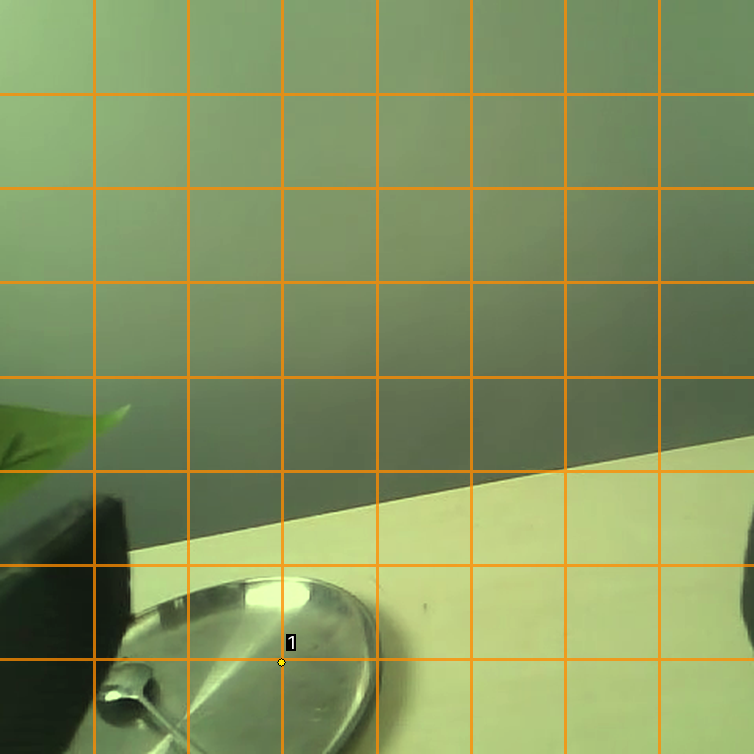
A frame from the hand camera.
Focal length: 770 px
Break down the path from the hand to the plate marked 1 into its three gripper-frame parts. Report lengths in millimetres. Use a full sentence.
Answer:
To land the fingertips on the plate marked 1, translate the gripper 104 millimeters to the left, 303 millimeters down and 312 millimeters forward.
